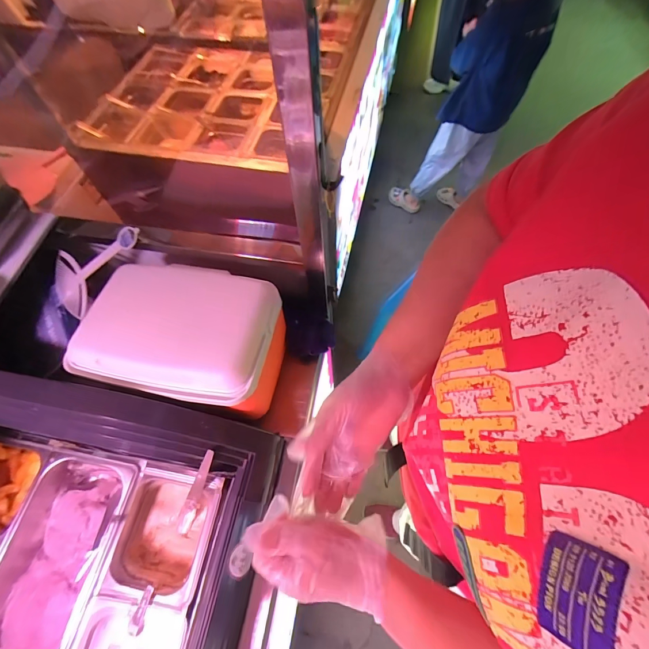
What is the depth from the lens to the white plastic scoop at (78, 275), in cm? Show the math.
Edges: (134, 227), (71, 315)
Physical size parallel to the image plane: about 20.1 cm
Apparent size = sqrt((134 - 71)^2 + (315 - 227)^2) = 108 px
Focal length: about 340 px
Depth = focal length * physical size / apparent size = 340 * 20.1 / 108 = 63.3 cm
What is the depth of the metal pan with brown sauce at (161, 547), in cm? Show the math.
Edges: (192, 474), (155, 602)
Physical size parallel to the image plane: about 22.6 cm
Apparent size = sqrt((192 - 155)^2 + (602 - 474)^2) = 133 px
Depth = focal length * physical size / apparent size = 340 * 22.6 / 133 = 57.8 cm
